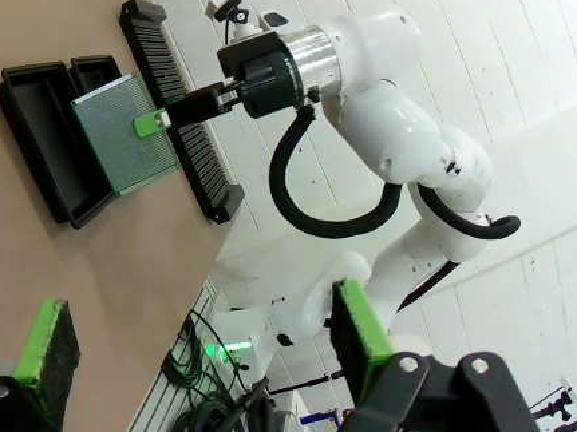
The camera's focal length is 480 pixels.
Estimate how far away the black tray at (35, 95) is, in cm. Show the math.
Actual span ~ 19.0 cm
Edge pixels: (25, 65), (93, 215)
Apparent span = sqrt((93 - 25)**2 + (215 - 65)**2) = 165 px
Distance from the camera = focal length * actual span / apparent span = 480 * 19.0 / 165 = 55.3 cm
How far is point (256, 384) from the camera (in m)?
1.130
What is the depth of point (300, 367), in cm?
223.9
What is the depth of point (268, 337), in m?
1.065
